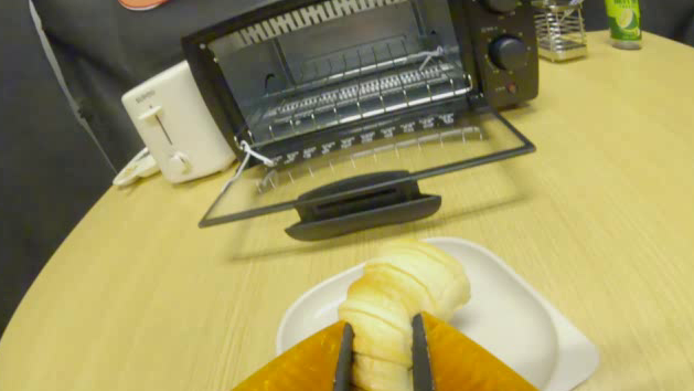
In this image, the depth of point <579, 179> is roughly 21.7 cm.
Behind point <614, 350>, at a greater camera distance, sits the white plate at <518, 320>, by 3.9 cm.
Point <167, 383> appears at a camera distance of 17.4 cm.
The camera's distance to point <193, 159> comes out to 43.8 cm.
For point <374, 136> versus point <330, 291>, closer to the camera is point <330, 291>.
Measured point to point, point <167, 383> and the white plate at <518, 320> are 21.4 cm apart.
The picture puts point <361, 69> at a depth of 49.7 cm.
